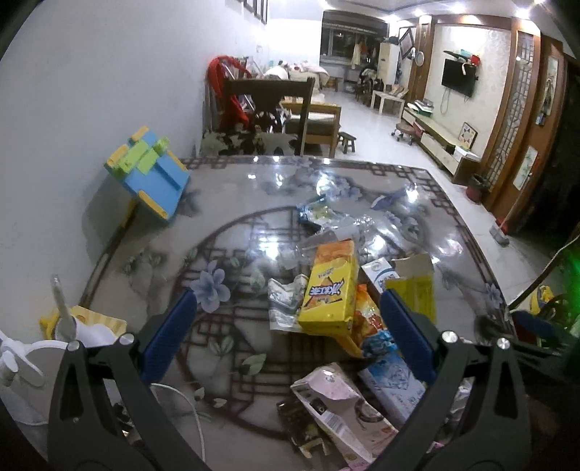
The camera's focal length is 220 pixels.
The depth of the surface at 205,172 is 22.9 in.
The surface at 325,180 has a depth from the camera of 22.2 in.
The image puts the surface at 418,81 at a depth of 116.1 in.
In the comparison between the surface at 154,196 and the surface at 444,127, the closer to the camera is the surface at 154,196.
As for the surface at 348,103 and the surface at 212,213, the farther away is the surface at 348,103.
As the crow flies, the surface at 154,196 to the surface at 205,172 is 7.9 in.
